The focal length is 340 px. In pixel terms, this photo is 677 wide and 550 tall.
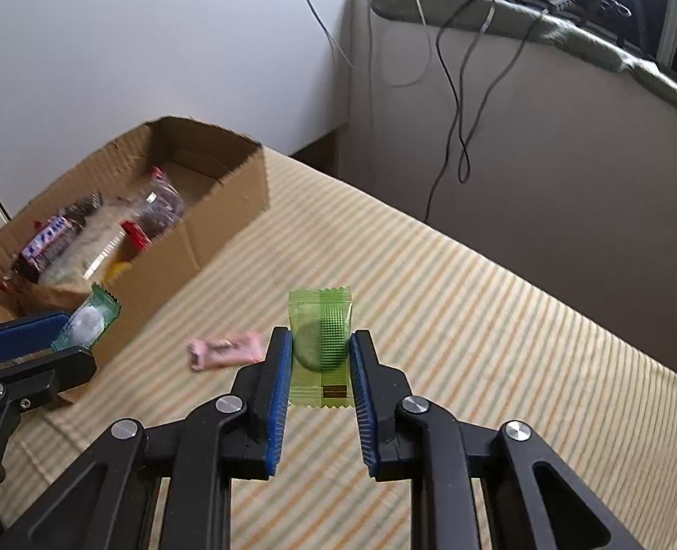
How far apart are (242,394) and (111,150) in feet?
1.081

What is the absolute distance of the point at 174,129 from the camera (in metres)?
0.315

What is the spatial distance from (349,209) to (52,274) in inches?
10.43

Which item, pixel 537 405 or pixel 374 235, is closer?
pixel 537 405

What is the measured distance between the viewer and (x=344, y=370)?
12.0 cm

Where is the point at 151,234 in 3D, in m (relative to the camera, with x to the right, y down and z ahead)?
(-0.134, -0.028, 0.220)

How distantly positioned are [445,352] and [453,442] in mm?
166

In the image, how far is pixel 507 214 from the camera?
0.549m

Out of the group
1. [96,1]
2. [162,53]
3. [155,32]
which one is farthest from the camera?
[162,53]

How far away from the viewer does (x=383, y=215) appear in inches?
12.02

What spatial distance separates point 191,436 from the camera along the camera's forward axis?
0.065m

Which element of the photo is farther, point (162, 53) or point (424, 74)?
point (424, 74)

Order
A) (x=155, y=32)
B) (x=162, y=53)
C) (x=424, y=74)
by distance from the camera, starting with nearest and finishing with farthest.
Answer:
(x=155, y=32) < (x=162, y=53) < (x=424, y=74)

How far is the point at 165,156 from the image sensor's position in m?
0.345

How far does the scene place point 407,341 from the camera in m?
0.230

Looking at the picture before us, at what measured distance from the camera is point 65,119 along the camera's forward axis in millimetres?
248

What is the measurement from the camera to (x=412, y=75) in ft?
1.681

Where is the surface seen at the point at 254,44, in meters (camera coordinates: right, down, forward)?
(-0.115, -0.325, 0.393)

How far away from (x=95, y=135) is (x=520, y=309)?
460mm

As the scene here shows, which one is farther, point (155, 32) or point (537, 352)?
point (155, 32)

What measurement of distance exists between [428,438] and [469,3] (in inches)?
21.71

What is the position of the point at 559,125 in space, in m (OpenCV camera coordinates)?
(0.334, -0.213, 0.397)

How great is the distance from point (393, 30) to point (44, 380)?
62.7cm
